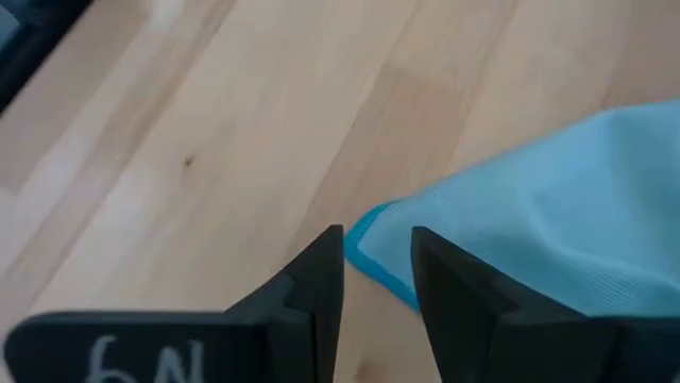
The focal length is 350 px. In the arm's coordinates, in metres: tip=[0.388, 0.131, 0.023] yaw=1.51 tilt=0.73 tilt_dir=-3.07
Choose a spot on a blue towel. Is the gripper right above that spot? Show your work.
Blue towel: pixel (563, 211)
Spot straight below the gripper: (377, 267)
Gap right in the picture ≈ 0.076 m
Gap up in the picture ≈ 0.021 m
Picture right, in the arm's axes = (cos(yaw), sin(yaw)) = (cos(1.51), sin(1.51)) = (0.061, 0.998)
Picture up, in the arm's axes = (-sin(yaw), cos(yaw)) = (-0.998, 0.061)
Move = gap right × picture right + gap up × picture up = 0.076 × (0.061, 0.998) + 0.021 × (-0.998, 0.061) = (-0.016, 0.077) m
Target = tip + move = (0.388, 0.131) + (-0.016, 0.077) = (0.372, 0.208) m
Length of the move = √((-0.016)² + 0.077²) = 0.079 m
Lined up (within 0.02 m)? 0.079 ≥ 0.02, so no
